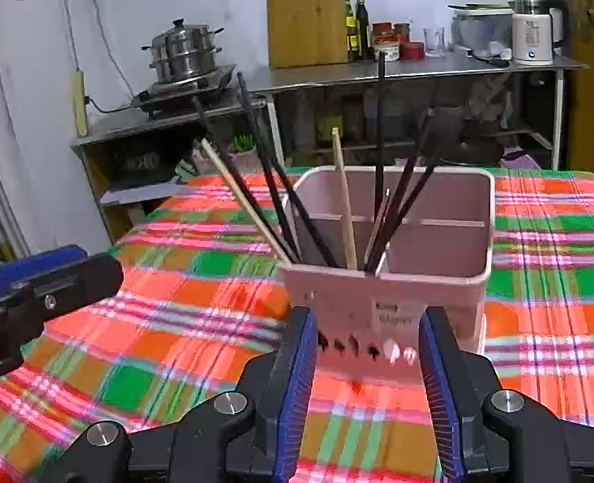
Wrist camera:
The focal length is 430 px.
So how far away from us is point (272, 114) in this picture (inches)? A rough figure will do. 54
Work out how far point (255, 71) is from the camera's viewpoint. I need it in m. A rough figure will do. 1.65
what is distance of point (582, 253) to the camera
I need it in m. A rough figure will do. 0.38
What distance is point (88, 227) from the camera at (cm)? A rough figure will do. 152
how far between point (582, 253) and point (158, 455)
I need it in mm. 449
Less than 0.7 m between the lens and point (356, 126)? No
